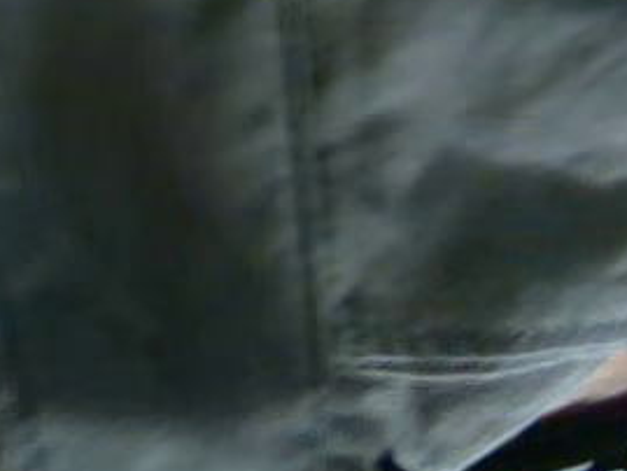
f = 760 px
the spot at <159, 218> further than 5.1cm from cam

Yep.

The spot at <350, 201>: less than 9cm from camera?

Nope.

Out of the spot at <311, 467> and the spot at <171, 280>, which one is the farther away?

The spot at <311, 467>.

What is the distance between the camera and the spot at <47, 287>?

Around 11.1cm.

